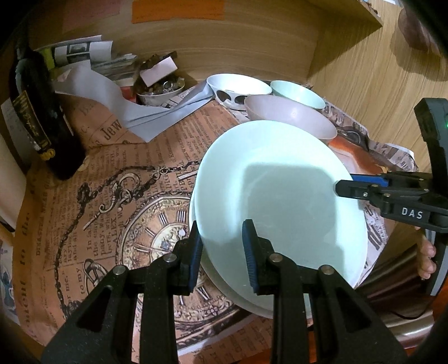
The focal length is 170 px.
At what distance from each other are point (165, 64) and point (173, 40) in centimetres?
9.0

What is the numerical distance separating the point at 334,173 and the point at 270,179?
0.288 ft

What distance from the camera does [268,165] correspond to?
0.558 ft

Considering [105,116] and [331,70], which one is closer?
[105,116]

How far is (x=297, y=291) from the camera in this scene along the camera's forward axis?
5.2 cm

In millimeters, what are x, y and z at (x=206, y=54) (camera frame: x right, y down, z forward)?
(-42, -306, 336)

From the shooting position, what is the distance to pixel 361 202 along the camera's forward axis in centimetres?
15.5

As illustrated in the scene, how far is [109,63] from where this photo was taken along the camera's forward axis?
0.622 ft

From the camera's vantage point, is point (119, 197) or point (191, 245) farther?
point (119, 197)

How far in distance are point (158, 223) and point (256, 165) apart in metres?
0.11

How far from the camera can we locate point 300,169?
17.7cm

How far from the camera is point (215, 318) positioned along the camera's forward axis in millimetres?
107

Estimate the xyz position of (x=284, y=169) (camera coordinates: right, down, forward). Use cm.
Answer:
(6.4, -1.2, 17.3)

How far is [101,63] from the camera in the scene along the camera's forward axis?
0.595ft

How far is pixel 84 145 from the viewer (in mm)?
213

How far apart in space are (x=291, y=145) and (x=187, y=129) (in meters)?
0.17

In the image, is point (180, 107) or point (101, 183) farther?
point (180, 107)
